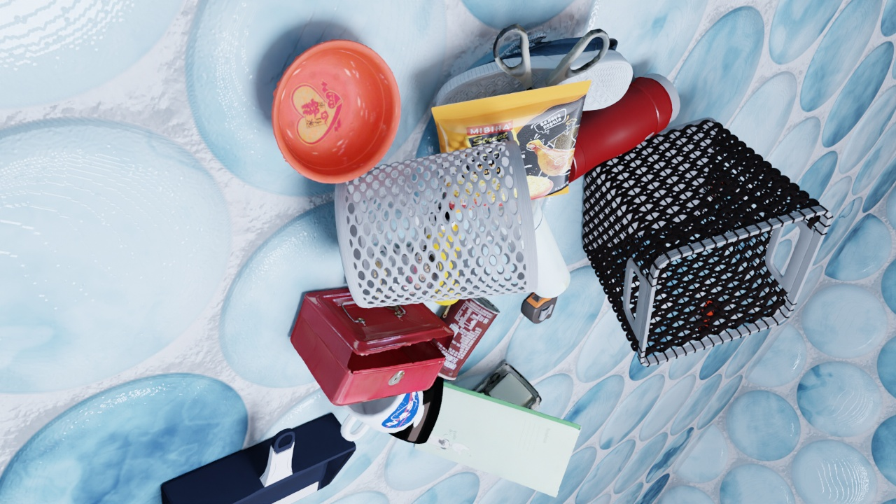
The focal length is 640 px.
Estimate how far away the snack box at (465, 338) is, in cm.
93.5
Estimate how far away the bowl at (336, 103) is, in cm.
59.7
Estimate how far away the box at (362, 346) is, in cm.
77.1
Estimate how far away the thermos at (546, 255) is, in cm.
94.2
